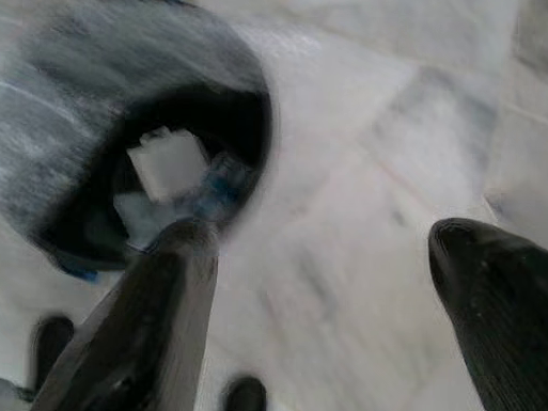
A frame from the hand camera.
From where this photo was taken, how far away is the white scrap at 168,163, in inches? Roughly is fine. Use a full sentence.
Looking through the camera, the white scrap at 168,163 is about 26 inches away.
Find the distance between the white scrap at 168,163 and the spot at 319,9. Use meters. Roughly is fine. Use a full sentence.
Taking depth into account, the white scrap at 168,163 and the spot at 319,9 are 0.39 meters apart.
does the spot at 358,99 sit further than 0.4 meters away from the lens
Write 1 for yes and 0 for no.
1
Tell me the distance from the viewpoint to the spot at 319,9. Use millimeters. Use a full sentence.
Relative to the camera, the spot at 319,9 sits at a depth of 766 millimeters.
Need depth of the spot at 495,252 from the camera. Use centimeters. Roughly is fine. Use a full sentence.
From where the picture was taken, the spot at 495,252 is about 8 centimeters away.
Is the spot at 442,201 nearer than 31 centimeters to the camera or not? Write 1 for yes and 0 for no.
0
